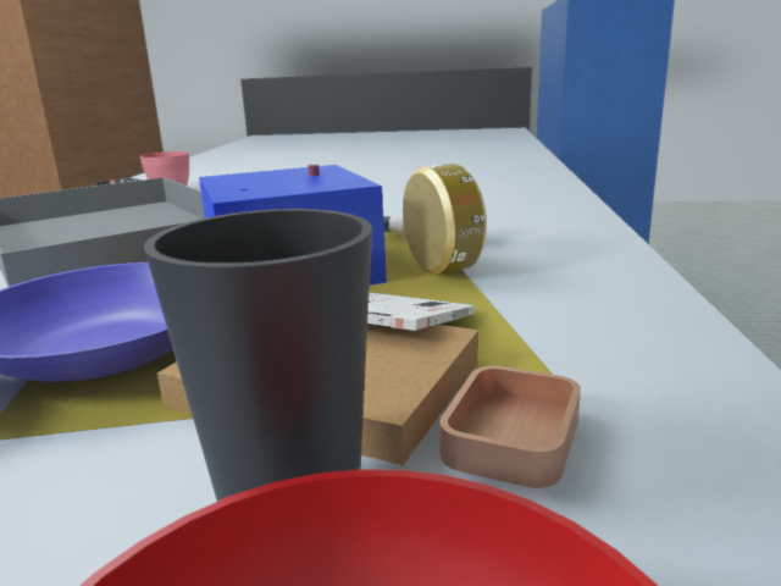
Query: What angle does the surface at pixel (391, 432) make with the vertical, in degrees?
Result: 0
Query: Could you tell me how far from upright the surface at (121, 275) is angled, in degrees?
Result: 33
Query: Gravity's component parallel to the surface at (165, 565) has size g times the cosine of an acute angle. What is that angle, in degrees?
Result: 9
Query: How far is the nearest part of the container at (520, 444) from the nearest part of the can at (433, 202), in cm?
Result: 17
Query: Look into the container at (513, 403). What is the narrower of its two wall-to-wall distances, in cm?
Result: 5
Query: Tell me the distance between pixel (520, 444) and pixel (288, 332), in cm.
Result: 12
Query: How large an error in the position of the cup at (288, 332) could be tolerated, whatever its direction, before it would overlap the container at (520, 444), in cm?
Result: 4
